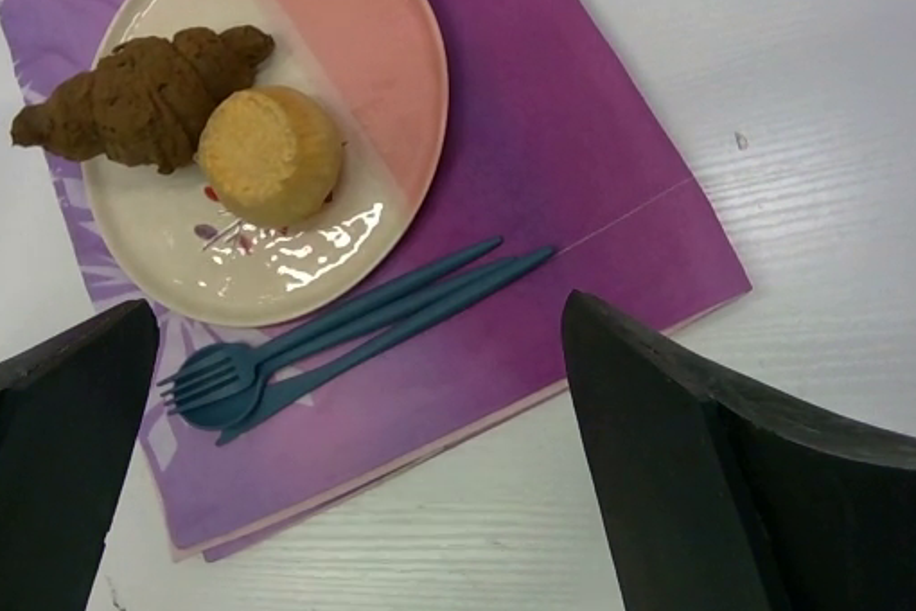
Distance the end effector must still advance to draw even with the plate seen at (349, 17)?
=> Close to 212 millimetres.
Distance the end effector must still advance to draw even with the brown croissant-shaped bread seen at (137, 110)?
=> Close to 160 millimetres.
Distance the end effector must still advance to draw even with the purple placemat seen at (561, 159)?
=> Close to 128 millimetres.
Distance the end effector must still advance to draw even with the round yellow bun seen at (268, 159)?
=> Close to 135 millimetres.
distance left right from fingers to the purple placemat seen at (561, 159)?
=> 80 millimetres right or so.
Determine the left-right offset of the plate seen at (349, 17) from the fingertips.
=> 10 millimetres left, roughly.
